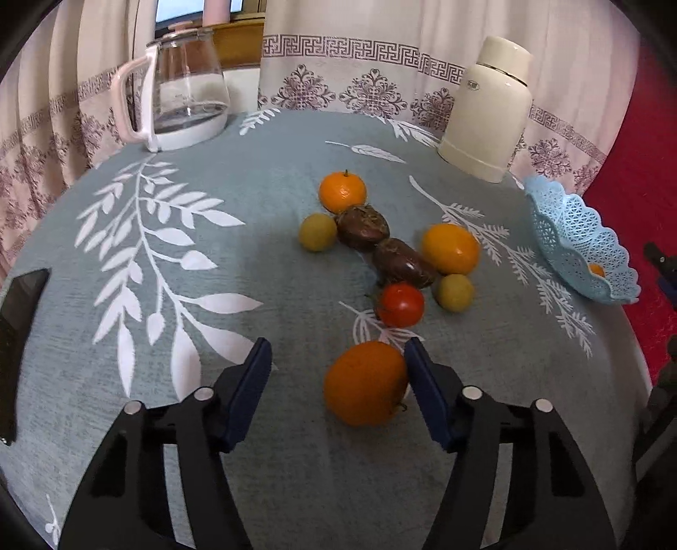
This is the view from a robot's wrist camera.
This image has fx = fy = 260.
Operator: If the robot shifts sideways to the camera's right, does it go away from or toward the big orange at column 449, row 247?
Robot: toward
Operator: If y coordinates were measured upward from the bottom edge of the photo, which of the small orange at column 365, row 384 or the big orange at column 449, row 247 would have the smaller y?
Robot: the small orange
Operator: Should a gripper that must stay clear of the yellow fruit at column 318, row 228 avoid moving right from the big orange at column 449, row 247, as seen by the camera?
Robot: no
Operator: For a loop over y counting up from 0 in top-left-origin pixel coordinates, which is reached first, the yellow fruit at column 318, row 228 or the small orange at column 365, row 384?
Robot: the yellow fruit
Operator: To stretch a string straight from the camera to one object, which needs the longer string, the small orange at column 365, row 384 or the yellow fruit at column 318, row 228?
Robot: the yellow fruit
Operator: In a re-render with exponential distance fog, which would show stronger contrast, the small orange at column 365, row 384 or the yellow fruit at column 318, row 228?
Robot: the small orange
